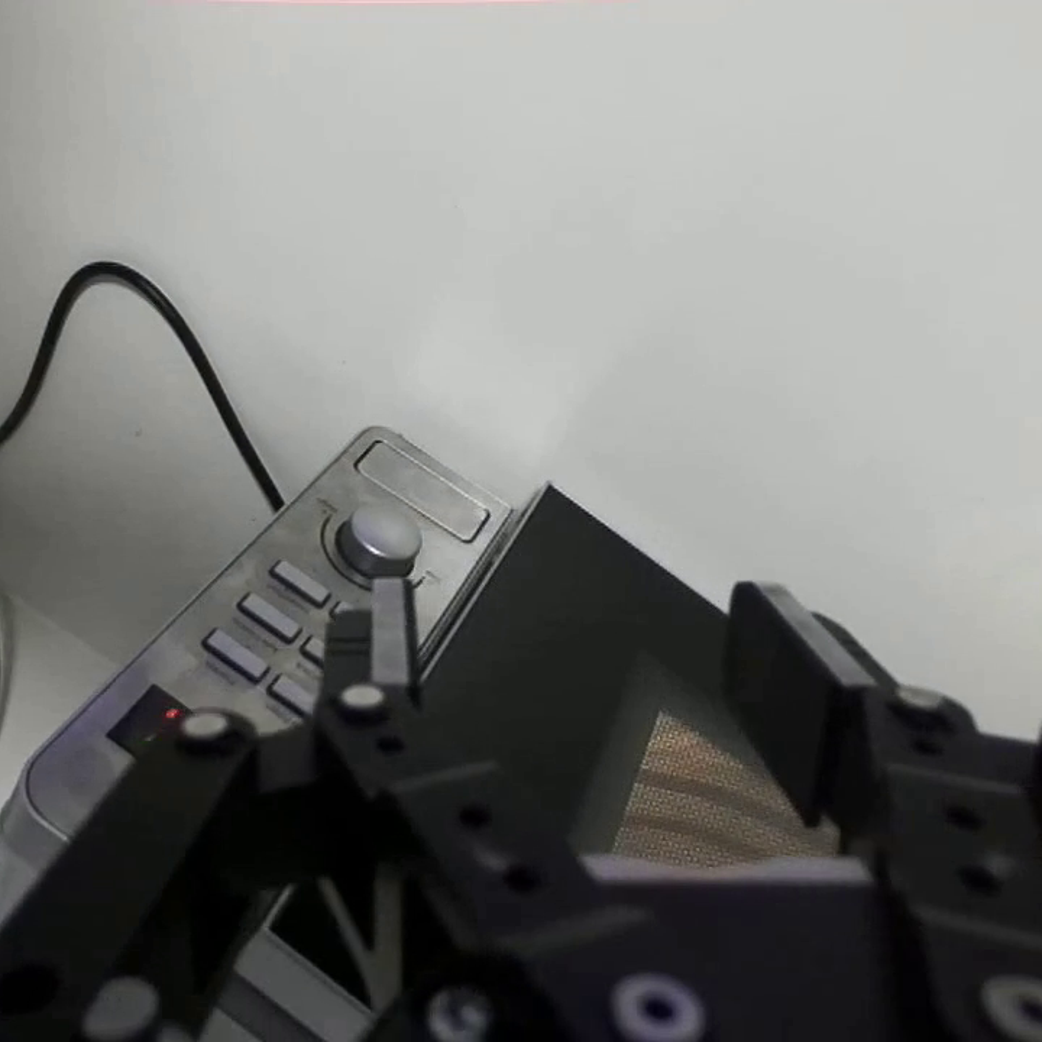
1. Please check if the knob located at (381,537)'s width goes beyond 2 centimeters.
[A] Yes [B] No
A
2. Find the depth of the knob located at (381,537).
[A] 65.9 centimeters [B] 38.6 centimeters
B
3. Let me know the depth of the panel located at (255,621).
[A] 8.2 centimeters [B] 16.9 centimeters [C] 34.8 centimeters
C
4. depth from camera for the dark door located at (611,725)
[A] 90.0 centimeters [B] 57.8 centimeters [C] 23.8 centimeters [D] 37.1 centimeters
D
